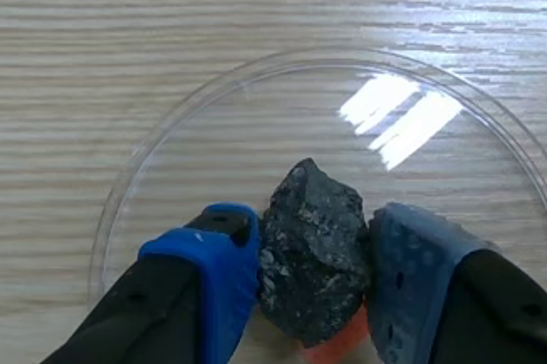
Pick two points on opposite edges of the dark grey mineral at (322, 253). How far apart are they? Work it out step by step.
True size ≈ 2.1 cm
Endpoints: (260, 253), (366, 253)
Size in pixels = 366 - 260 = 106 px
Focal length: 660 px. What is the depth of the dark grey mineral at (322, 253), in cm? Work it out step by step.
Depth = focal length × true size / size in pixels = 660 × 2.1 / 106 = 13.1 cm
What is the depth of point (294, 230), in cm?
13.1
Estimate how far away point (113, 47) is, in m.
0.14
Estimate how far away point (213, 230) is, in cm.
12.2
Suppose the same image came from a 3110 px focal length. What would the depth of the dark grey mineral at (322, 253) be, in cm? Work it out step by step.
Depth = focal length × true size / size in pixels = 3110 × 2.1 / 106 = 61.6 cm
